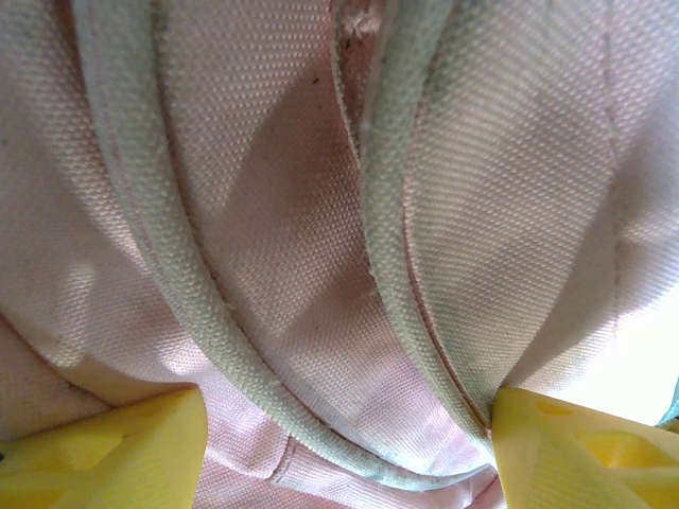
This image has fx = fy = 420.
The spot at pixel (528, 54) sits 6 cm from the camera.
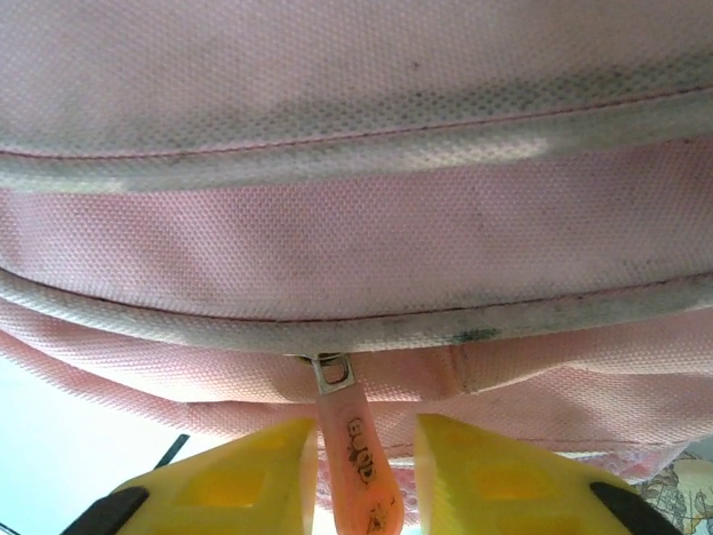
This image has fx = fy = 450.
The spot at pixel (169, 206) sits 7 cm from the camera.
